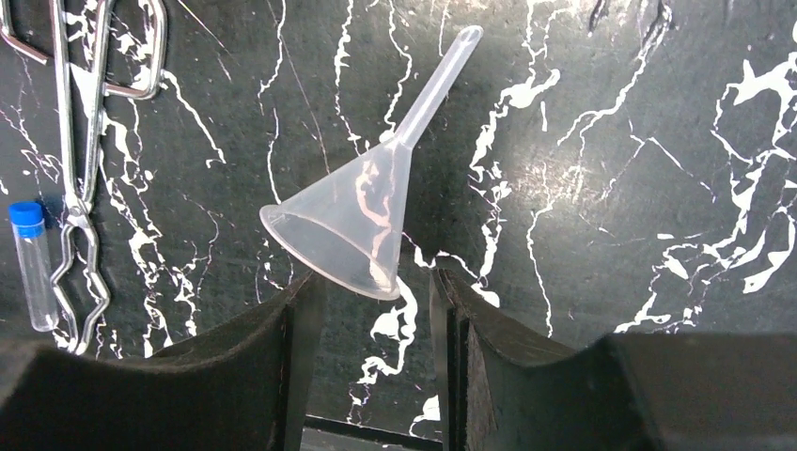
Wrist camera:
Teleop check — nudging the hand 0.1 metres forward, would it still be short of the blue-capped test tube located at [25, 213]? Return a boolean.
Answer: false
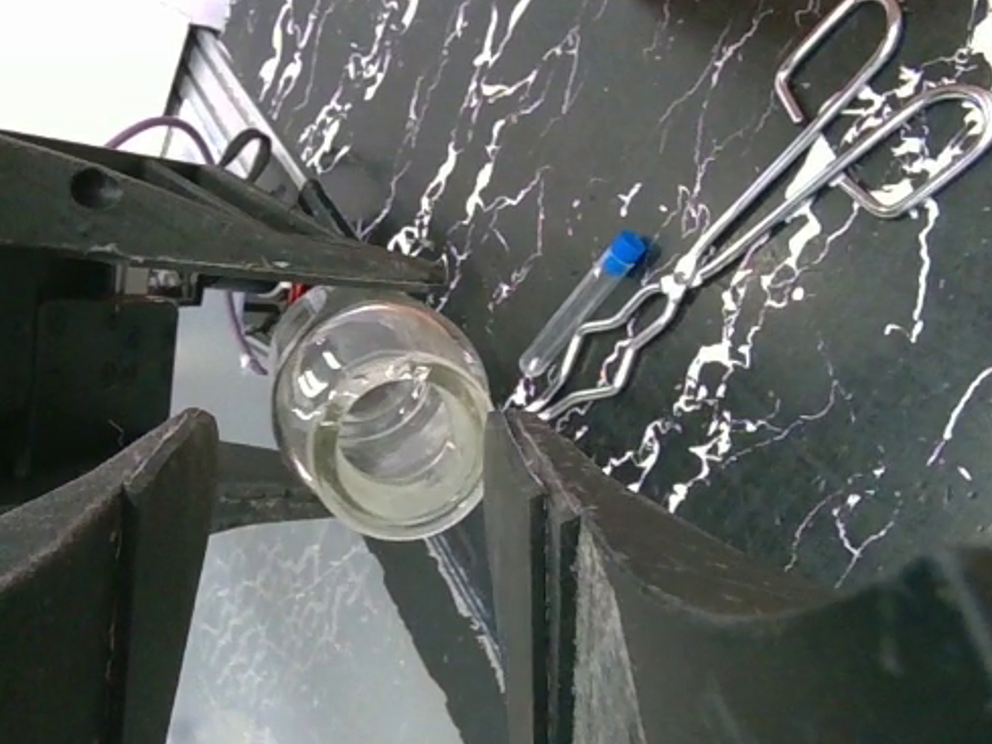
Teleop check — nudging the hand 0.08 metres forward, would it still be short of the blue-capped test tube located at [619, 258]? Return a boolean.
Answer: true
